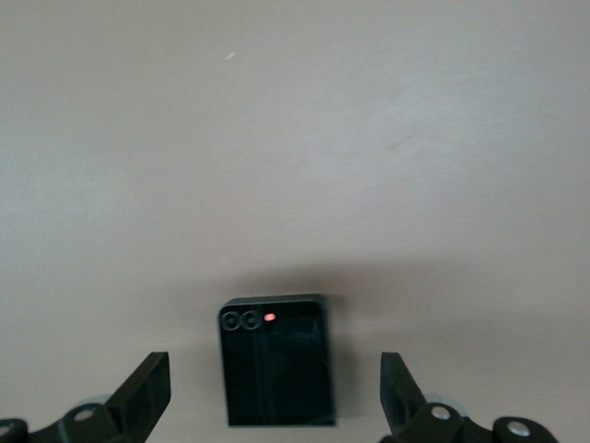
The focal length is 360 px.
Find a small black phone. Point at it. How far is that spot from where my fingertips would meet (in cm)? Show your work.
Where the fingertips would meet: at (275, 360), depth: about 16.4 cm
Small black phone: at (277, 362), depth: about 21.5 cm
Ahead = object depth - fingertip depth = 21.5 - 16.4 = 5.1 cm
Right of the fingertips: about -0.2 cm
Down from the fingertips: about 2.0 cm
Total distance = sqrt(ahead^2 + right^2 + down^2) = sqrt(5.1^2 + (-0.2)^2 + 2.0^2) = 5.5 cm
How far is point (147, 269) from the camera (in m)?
0.250
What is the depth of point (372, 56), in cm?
22.0
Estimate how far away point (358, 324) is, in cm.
23.1
